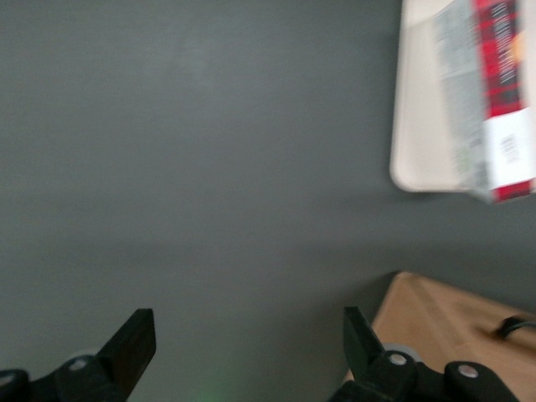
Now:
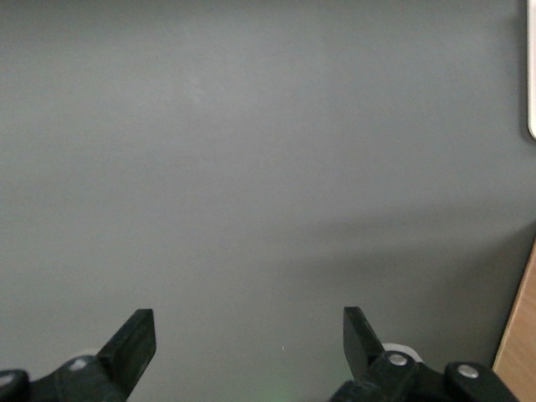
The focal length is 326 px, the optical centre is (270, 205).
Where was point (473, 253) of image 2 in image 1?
[322, 298]
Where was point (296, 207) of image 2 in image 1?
[135, 219]
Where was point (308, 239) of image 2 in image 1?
[147, 254]
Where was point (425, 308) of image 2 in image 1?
[268, 346]
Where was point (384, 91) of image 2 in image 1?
[235, 104]
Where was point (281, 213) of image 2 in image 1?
[119, 222]
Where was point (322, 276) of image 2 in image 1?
[161, 296]
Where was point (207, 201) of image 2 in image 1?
[41, 197]
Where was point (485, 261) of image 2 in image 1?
[334, 309]
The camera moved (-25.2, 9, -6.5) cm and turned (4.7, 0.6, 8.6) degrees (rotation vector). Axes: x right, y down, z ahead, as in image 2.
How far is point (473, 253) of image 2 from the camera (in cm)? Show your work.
Match in image 1: (322, 298)
Lens distortion: small
Without the rotation = (322, 298) rotated by (-4.7, -0.6, -8.6) degrees = (336, 318)
Shift in x = 336 - 473 = -137 px
Pixels from centre = 336 - 270 = 66 px
Depth = (focal length * move right - pixels from centre * move ahead) / shift = (326 * (-25.2) - 66 * (-6.5)) / (-137) = (-8215.2 - (-429)) / (-137) = -7786.2 / (-137) = 56.8 cm
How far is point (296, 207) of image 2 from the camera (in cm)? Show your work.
Match in image 1: (135, 219)
Lens distortion: small
Without the rotation = (135, 219) rotated by (-4.7, -0.6, -8.6) degrees = (135, 267)
Shift in x = 135 - 296 = -161 px
Pixels from centre = 135 - 270 = -135 px
Depth = (focal length * move right - pixels from centre * move ahead) / shift = (326 * (-25.2) - (-135) * (-6.5)) / (-161) = (-8215.2 - 877.5) / (-161) = -9092.7 / (-161) = 56.5 cm
